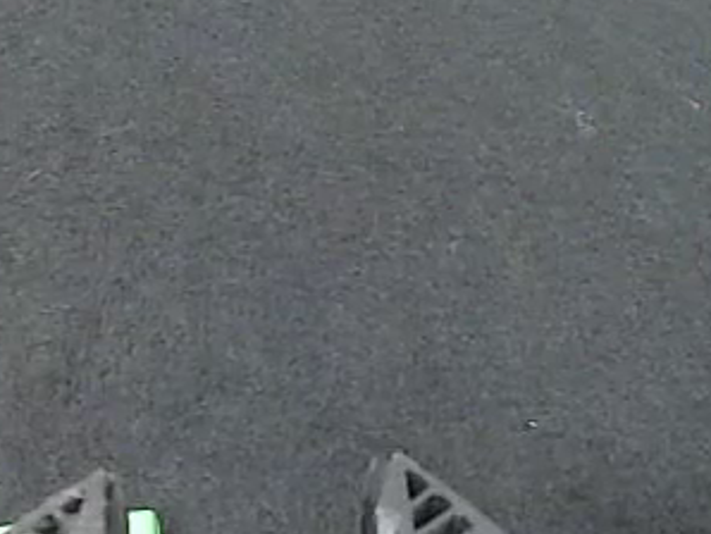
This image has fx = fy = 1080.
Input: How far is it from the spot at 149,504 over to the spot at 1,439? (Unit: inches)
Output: 1.3in
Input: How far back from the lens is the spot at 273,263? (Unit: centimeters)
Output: 24.0cm
